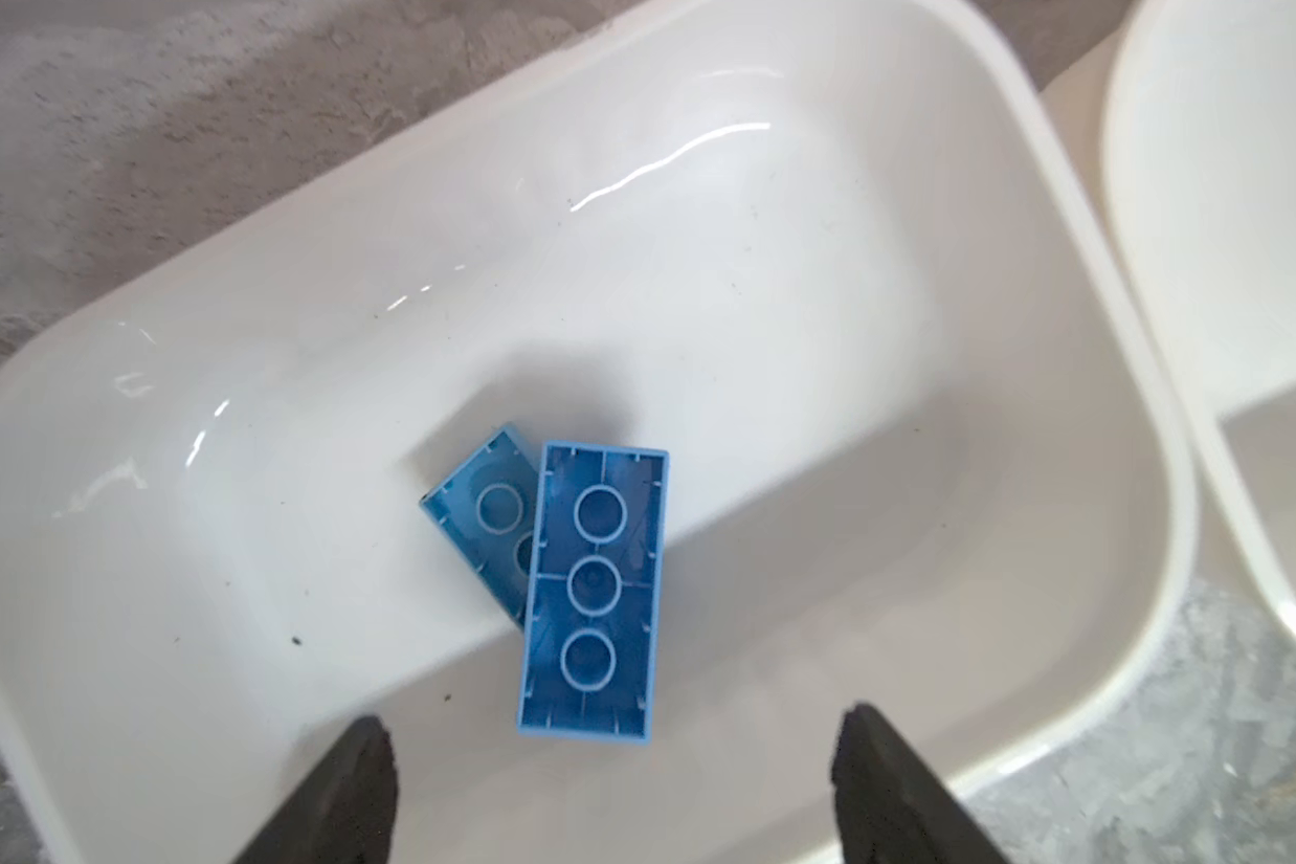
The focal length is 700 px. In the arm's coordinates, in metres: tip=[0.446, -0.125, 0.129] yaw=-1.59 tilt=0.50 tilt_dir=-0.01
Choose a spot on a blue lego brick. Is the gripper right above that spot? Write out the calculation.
Blue lego brick: at (595, 583)
Where the gripper would land: (616, 576)
Gap right in the image ≈ -0.005 m
Gap up in the image ≈ -0.002 m
Image right, in the arm's axes = (cos(yaw), sin(yaw)) = (cos(-1.59), sin(-1.59)) = (-0.019, -1.000)
Image up, in the arm's axes = (-sin(yaw), cos(yaw)) = (1.000, -0.019)
Move = gap right × image right + gap up × image up = -0.005 × (-0.019, -1.000) + (-0.002) × (1.000, -0.019) = (-0.002, 0.005) m
New position = tip + move = (0.446, -0.125) + (-0.002, 0.005) = (0.444, -0.120) m
Length of the move = √((-0.002)² + 0.005²) = 0.005 m
Lined up (within 0.02 m)? 0.005 < 0.02, so yes
